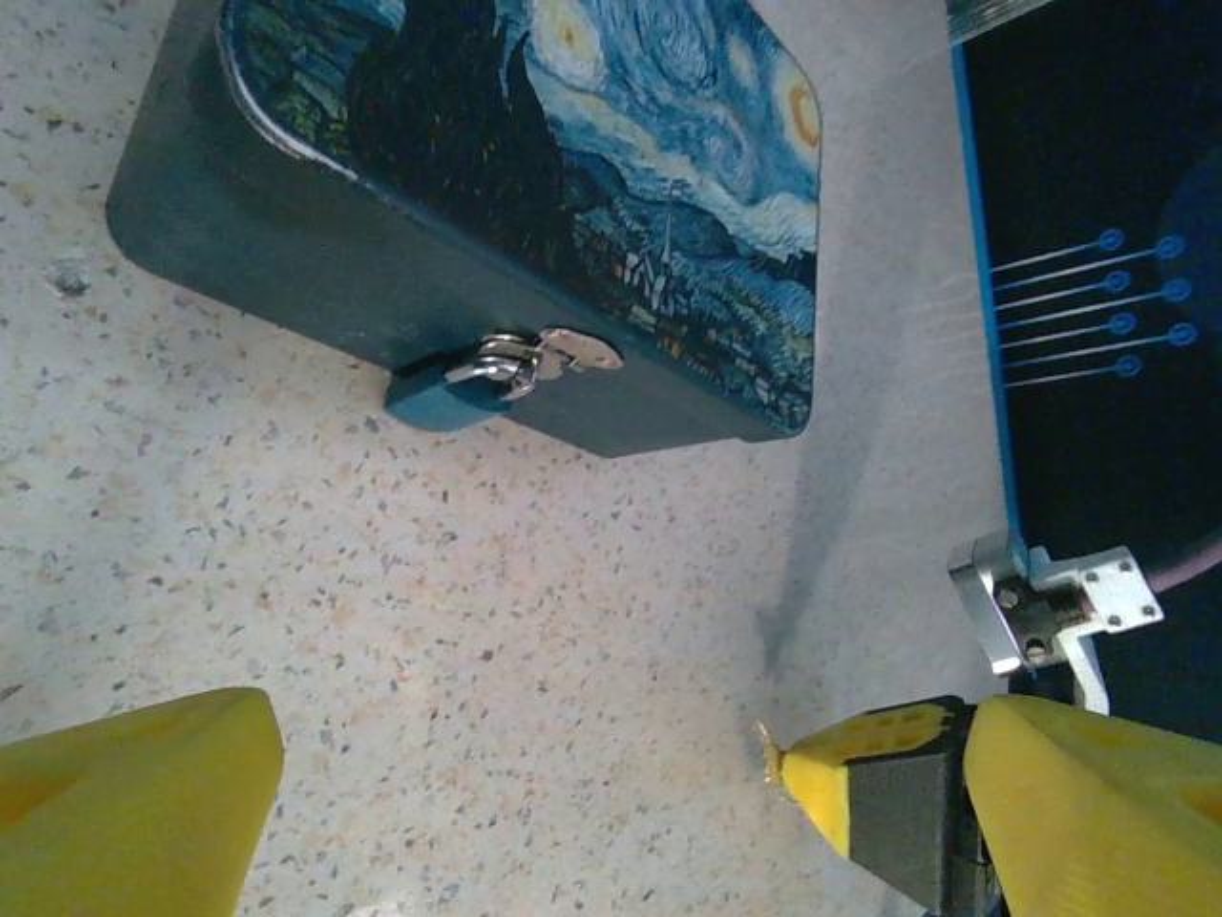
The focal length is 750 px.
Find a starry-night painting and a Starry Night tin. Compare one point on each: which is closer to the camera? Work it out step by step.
Starry-night painting: at (625, 144), depth ≈ 17.1 cm
Starry Night tin: at (396, 180), depth ≈ 12.4 cm
Comparison: 12.4 < 17.1
Answer: Starry Night tin
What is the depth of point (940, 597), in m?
0.49
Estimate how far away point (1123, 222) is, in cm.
62.8
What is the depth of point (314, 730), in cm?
17.8
